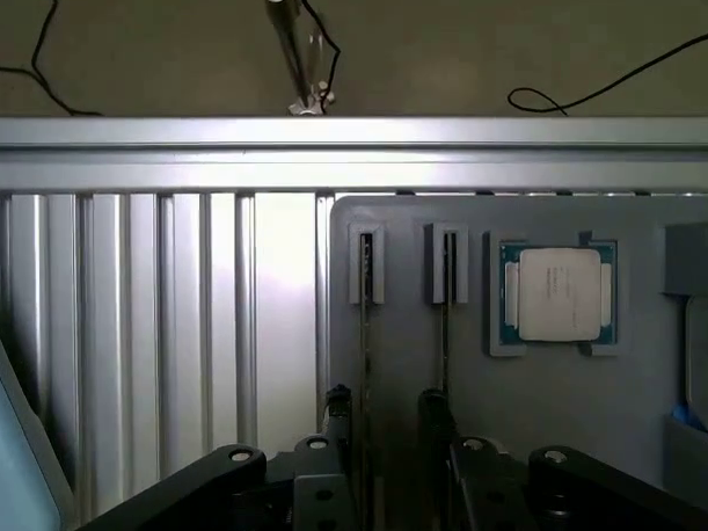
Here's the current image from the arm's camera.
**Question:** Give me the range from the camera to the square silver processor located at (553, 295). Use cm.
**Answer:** About 20.6 cm

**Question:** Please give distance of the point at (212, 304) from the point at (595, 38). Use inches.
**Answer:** About 48.8 in

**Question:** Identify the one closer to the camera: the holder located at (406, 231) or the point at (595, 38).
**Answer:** The holder located at (406, 231)

